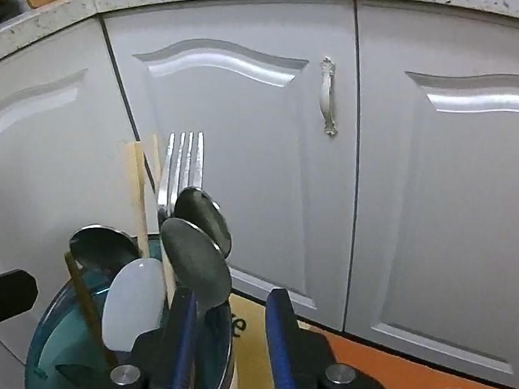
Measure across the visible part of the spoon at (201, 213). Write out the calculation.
Physical size ≈ 2.9 cm
Edges: (178, 194), (231, 238)
Size in pixels = sqrt((231 - 178)^2 + (238 - 194)^2) = 69 px
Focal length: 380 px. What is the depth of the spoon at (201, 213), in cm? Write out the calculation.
Distance = focal length * physical size / size in pixels = 380 * 2.9 / 69 = 16.0 cm
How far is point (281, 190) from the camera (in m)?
0.63
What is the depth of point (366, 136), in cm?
47.5
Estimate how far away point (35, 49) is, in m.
0.53
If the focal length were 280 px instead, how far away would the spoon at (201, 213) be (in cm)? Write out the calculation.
Distance = focal length * physical size / size in pixels = 280 * 2.9 / 69 = 11.8 cm
